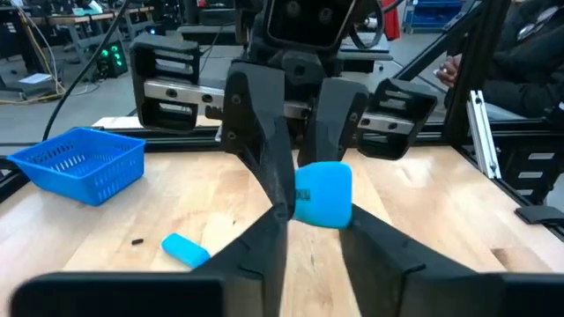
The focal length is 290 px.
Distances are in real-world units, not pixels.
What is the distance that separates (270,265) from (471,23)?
511 millimetres

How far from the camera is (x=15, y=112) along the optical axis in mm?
2970

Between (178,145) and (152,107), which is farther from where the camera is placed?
(178,145)

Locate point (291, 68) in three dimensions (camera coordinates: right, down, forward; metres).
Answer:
(0.004, -0.052, 0.159)

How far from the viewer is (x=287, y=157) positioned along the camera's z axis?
0.114 metres

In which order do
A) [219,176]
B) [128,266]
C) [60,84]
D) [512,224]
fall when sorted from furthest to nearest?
[60,84], [219,176], [512,224], [128,266]

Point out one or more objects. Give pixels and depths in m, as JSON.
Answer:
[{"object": "table", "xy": [423, 198], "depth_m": 0.391}]

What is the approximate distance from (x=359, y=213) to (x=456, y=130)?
1.653 ft

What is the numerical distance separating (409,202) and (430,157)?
5.73 inches

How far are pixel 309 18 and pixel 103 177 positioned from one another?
343 millimetres

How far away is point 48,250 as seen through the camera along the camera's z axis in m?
0.315

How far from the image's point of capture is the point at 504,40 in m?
1.036

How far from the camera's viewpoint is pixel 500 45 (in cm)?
103.2

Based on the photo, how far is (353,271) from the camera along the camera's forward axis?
8.7 centimetres

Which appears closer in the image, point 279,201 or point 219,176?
point 279,201

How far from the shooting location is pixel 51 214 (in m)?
0.368

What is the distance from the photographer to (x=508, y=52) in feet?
3.226

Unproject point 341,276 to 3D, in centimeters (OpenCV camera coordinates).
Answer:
(5.7, 11.6, 28.5)
